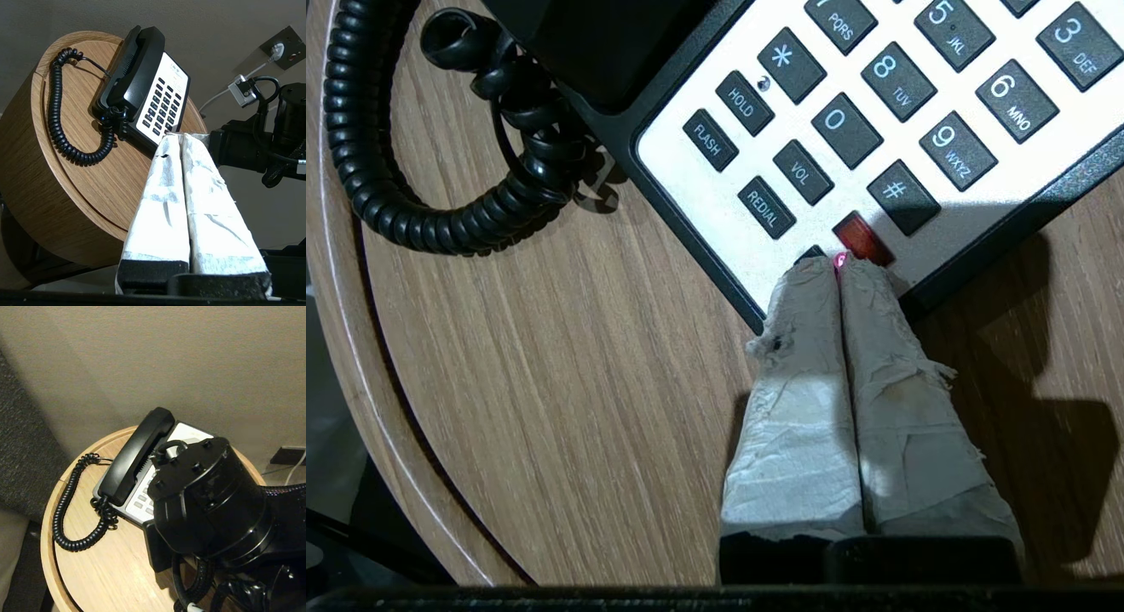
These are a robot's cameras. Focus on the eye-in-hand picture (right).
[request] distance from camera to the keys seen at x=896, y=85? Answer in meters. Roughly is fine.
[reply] 0.12
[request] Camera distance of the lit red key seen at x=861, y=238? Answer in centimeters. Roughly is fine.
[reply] 13
